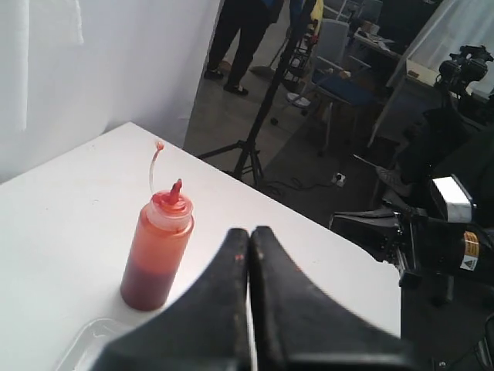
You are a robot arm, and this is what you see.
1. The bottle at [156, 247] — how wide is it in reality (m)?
I'd put it at 0.06 m.
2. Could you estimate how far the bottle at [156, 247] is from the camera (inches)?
That's 18 in.
